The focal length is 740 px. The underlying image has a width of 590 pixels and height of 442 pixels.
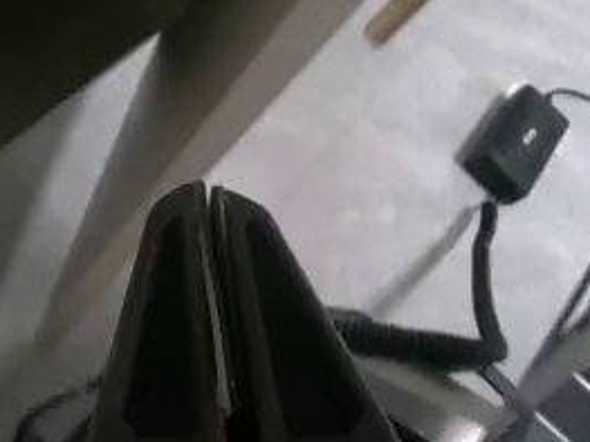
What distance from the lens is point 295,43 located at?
26.7cm

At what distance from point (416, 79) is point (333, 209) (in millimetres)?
316

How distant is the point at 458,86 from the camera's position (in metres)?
1.270

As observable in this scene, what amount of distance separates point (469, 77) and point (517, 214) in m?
0.244

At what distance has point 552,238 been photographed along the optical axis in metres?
1.259

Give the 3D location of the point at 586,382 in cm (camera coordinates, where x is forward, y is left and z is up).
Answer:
(42.6, -15.4, -8.8)

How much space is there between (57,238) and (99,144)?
0.138 metres

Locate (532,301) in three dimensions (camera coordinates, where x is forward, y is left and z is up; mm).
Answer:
(1178, -348, -124)

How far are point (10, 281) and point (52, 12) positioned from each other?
0.279 meters

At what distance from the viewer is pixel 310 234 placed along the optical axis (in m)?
0.982

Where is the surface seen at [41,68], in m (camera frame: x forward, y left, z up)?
(0.678, 0.244, 0.148)

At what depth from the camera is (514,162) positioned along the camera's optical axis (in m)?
1.198

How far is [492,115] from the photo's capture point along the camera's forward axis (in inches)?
50.59

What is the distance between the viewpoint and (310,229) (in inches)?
38.78

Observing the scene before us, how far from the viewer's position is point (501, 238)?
3.890ft

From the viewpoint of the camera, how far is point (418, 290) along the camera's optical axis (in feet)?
3.435
